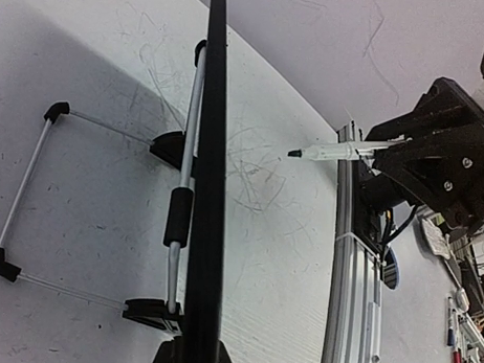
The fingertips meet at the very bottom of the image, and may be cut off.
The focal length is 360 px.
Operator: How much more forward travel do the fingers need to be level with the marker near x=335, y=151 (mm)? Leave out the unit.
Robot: 103
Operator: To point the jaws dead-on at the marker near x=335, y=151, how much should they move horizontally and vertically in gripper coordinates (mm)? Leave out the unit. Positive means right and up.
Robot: [73, 20]
